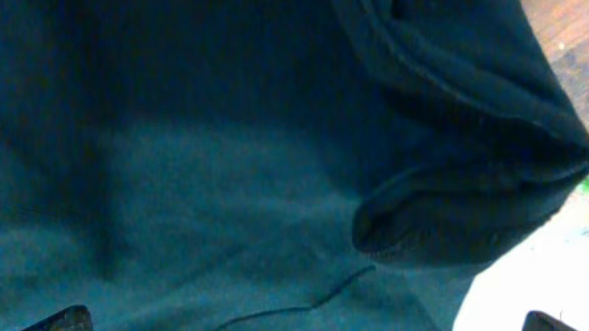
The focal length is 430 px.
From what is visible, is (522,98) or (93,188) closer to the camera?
(522,98)

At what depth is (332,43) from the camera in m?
0.103

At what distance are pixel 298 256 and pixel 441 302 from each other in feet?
0.139

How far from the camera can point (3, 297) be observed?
121 mm

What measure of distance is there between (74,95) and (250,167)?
0.047 meters

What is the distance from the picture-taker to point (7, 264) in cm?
11.8

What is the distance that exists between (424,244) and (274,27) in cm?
6.0

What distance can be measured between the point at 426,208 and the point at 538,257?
5.7 centimetres

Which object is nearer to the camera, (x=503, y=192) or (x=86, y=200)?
(x=503, y=192)

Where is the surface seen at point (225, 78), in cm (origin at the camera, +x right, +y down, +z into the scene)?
(-1.7, -2.1, 10.6)

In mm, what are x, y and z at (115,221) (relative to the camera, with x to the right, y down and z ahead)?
(-49, 16, 118)

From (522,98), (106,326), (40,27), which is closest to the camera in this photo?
(522,98)

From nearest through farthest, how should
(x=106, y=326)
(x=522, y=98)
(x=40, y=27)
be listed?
1. (x=522, y=98)
2. (x=40, y=27)
3. (x=106, y=326)

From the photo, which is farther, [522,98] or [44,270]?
[44,270]

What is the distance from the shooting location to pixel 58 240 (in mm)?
118

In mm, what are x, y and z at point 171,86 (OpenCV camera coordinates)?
(-30, -19, 108)

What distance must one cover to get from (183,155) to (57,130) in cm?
3.2

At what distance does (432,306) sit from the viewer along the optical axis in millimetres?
119

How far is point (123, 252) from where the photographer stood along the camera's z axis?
120 millimetres

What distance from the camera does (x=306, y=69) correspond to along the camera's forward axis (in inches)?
4.13

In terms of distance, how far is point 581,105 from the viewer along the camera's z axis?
4.15 inches

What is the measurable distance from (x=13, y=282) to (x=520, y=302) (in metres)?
0.147

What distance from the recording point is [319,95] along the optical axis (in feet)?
0.349
